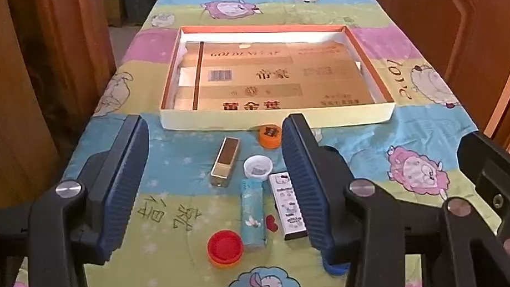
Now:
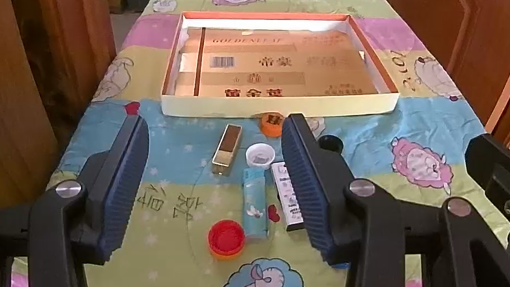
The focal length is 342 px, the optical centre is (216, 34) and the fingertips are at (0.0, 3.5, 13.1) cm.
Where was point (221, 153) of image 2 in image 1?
[220, 165]
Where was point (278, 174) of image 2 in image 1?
[276, 184]
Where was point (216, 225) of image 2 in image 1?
[215, 235]
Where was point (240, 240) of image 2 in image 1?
[239, 249]
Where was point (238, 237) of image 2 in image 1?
[237, 247]
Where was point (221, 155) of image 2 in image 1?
[220, 167]
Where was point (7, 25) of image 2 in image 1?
[6, 40]
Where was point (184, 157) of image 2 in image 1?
[183, 169]
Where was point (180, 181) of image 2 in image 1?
[179, 192]
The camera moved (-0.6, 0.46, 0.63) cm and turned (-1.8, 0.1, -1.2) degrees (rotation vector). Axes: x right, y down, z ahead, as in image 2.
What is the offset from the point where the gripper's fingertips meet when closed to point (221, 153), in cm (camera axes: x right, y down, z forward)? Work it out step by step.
Same point in image 1: (220, 165)
Lens distortion: small
Without the rotation = (220, 165) rotated by (1.8, -0.1, 1.2) degrees = (217, 153)
Shift in x = 217 - 221 = -4 px, too small to triangulate
Depth: about 33.8 cm
Right of the camera: about 0.6 cm
Down from the camera: about 12.3 cm
From the fingertips = (right, down, depth) - fingertips = (0.6, 12.3, 33.8) - (0.0, 3.5, 13.1) = (0.6, 8.8, 20.7) cm
Would closing now pinch that exact spot? no
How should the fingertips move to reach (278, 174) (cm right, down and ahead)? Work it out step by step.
Same point in image 1: (276, 184)
Lens distortion: too large to triangulate
Depth: about 31.8 cm
Right of the camera: about 6.3 cm
Down from the camera: about 14.0 cm
From the fingertips = (right, down, depth) - fingertips = (6.3, 14.0, 31.8) - (0.0, 3.5, 13.1) = (6.3, 10.5, 18.7) cm
Would closing now pinch that exact spot? no
